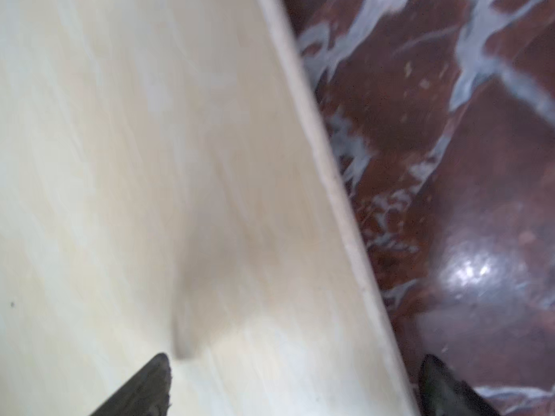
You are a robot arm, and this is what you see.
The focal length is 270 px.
Project the fingertip-to-board at pixel (78, 194) vector onto the approach axis: how long is it? (in centimeters) -> 4 cm
Check whether the board at pixel (78, 194) lies right of the TCP. Answer yes or no. -> No
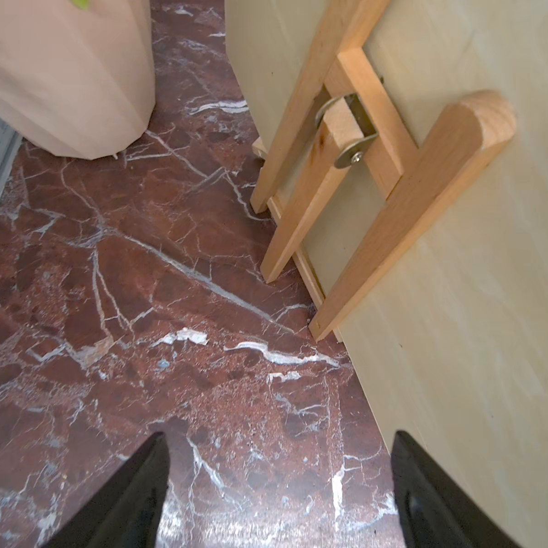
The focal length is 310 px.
Project the fingertip-to-small wooden easel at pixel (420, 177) vector onto the approach axis: how long is it? (in centimeters) -> 6 cm
Check whether the small wooden easel lies right of the TCP. Answer yes or no. -> Yes
